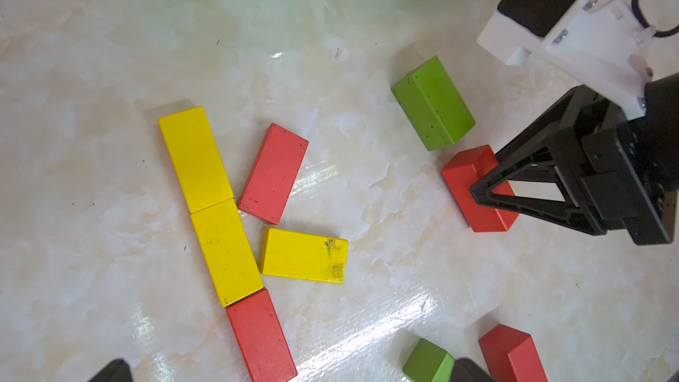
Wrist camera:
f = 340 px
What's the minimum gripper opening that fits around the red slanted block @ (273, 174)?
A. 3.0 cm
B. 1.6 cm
A. 3.0 cm

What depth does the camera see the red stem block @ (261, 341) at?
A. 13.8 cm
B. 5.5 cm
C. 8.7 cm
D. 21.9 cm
D. 21.9 cm

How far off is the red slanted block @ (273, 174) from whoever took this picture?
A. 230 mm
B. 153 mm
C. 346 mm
A. 230 mm

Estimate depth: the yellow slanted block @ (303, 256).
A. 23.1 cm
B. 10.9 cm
A. 23.1 cm

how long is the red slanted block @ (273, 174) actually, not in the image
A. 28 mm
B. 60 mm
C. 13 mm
B. 60 mm

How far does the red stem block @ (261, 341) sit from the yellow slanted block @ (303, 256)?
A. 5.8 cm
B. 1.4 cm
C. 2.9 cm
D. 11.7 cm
A. 5.8 cm

